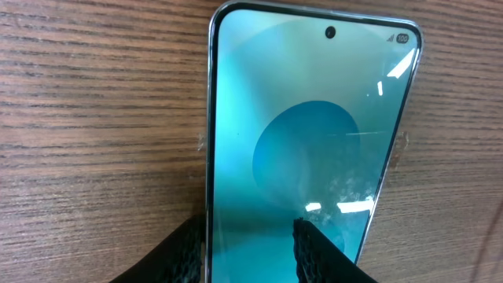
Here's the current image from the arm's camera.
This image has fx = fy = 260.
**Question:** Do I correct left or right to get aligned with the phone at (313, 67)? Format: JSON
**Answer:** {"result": "right"}

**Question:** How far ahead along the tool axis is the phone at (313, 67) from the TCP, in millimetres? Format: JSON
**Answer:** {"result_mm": 10}

